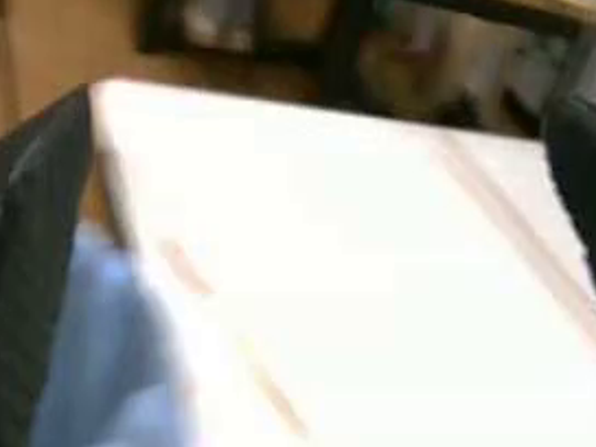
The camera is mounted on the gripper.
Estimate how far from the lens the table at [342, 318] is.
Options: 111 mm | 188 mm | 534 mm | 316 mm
534 mm
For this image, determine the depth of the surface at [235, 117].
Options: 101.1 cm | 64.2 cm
64.2 cm
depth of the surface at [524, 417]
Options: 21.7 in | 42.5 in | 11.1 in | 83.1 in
21.7 in
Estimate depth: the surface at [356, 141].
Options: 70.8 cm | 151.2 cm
70.8 cm
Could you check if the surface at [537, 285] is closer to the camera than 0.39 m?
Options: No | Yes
No
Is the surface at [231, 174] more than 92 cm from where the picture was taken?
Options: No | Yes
No
